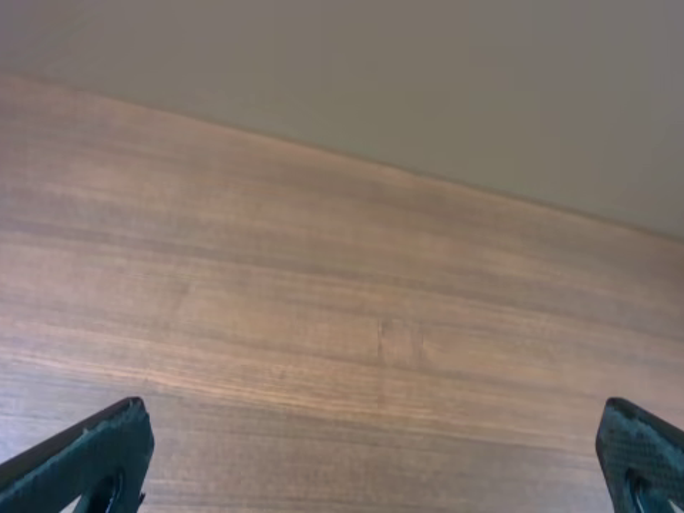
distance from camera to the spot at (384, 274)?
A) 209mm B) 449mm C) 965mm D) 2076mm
B) 449mm
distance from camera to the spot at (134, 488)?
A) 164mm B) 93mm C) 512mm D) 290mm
B) 93mm
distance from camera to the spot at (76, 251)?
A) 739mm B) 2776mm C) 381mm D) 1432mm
C) 381mm
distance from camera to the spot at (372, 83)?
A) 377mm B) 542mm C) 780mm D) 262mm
B) 542mm
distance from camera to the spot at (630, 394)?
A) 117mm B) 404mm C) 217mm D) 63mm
B) 404mm
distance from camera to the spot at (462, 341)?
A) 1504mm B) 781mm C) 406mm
C) 406mm
